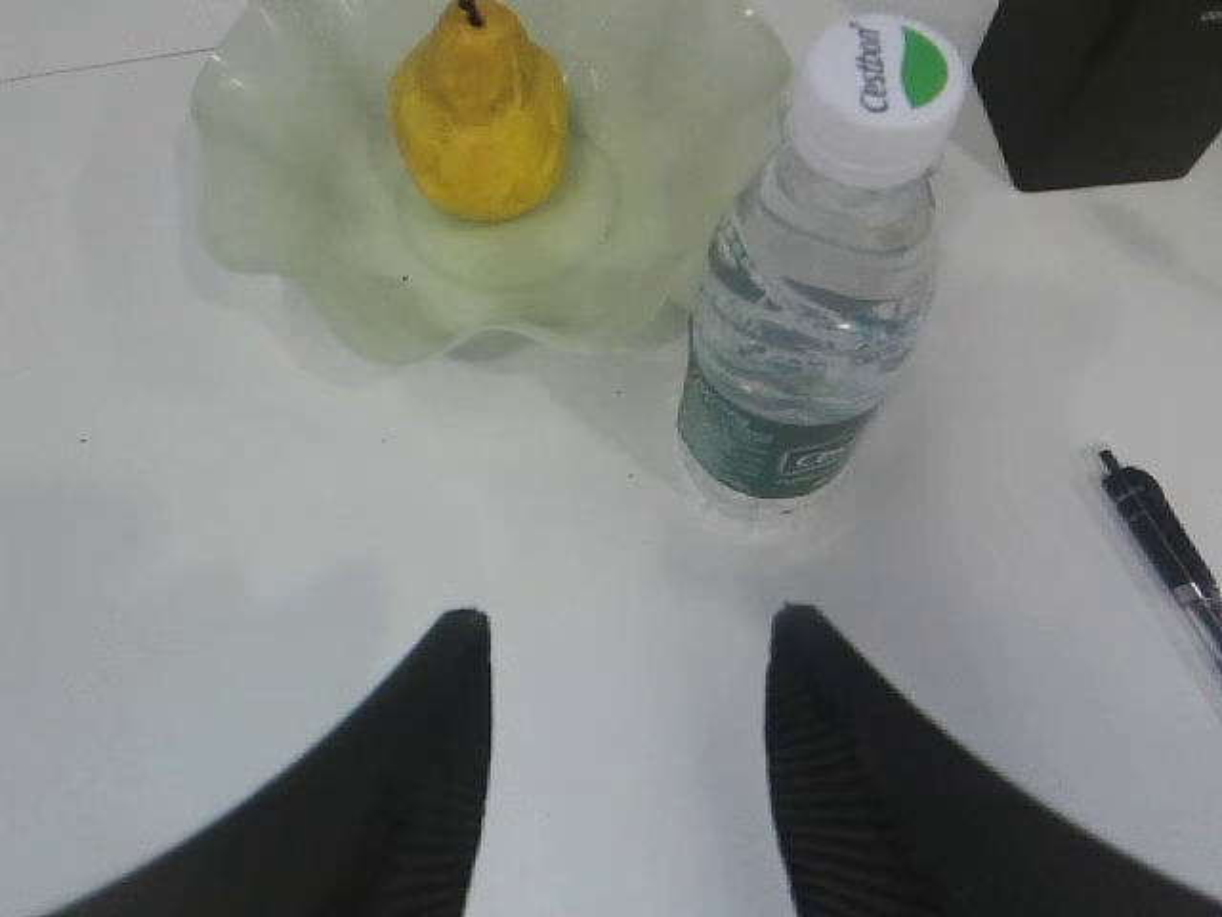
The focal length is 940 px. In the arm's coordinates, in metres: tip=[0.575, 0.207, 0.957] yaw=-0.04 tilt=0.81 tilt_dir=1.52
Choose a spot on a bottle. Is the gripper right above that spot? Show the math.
Bottle: pixel (816, 287)
Going straight down, the gripper lands at: (610, 795)
Gap right in the image: about 0.044 m
Gap up in the image: about 0.099 m
Image right, in the arm's axes = (cos(yaw), sin(yaw)) = (cos(-0.04), sin(-0.04)) = (0.999, -0.040)
Image up, in the arm's axes = (-sin(yaw), cos(yaw)) = (0.040, 0.999)
Move = gap right * image right + gap up * image up = 0.044 * (0.999, -0.040) + 0.099 * (0.040, 0.999) = (0.048, 0.097) m
Goal = tip + move = (0.575, 0.207) + (0.048, 0.097) = (0.623, 0.304) m
Distance to move = sqrt(0.048^2 + 0.097^2) = 0.108 m
Lined up (within 0.02 m)? 0.108 >= 0.02, so no
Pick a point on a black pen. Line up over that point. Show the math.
Black pen: pixel (1135, 491)
Going straight down, the gripper lands at: (610, 795)
Gap right in the image: about 0.179 m
Gap up in the image: about 0.100 m
Image right, in the arm's axes = (cos(yaw), sin(yaw)) = (cos(-0.04), sin(-0.04)) = (0.999, -0.040)
Image up, in the arm's axes = (-sin(yaw), cos(yaw)) = (0.040, 0.999)
Move = gap right * image right + gap up * image up = 0.179 * (0.999, -0.040) + 0.100 * (0.040, 0.999) = (0.183, 0.093) m
Goal = tip + move = (0.575, 0.207) + (0.183, 0.093) = (0.758, 0.300) m
Distance to move = sqrt(0.183^2 + 0.093^2) = 0.205 m
Lined up already (within 0.02 m)? 0.205 >= 0.02, so no
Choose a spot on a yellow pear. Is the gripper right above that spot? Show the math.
Yellow pear: pixel (478, 90)
Going straight down, the gripper lands at: (610, 795)
Gap right in the image: about -0.048 m
Gap up in the image: about 0.219 m
Image right, in the arm's axes = (cos(yaw), sin(yaw)) = (cos(-0.04), sin(-0.04)) = (0.999, -0.040)
Image up, in the arm's axes = (-sin(yaw), cos(yaw)) = (0.040, 0.999)
Move = gap right * image right + gap up * image up = -0.048 * (0.999, -0.040) + 0.219 * (0.040, 0.999) = (-0.039, 0.221) m
Goal = tip + move = (0.575, 0.207) + (-0.039, 0.221) = (0.536, 0.428) m
Distance to move = sqrt((-0.039)^2 + 0.221^2) = 0.224 m
Lined up (within 0.02 m)? 0.224 >= 0.02, so no
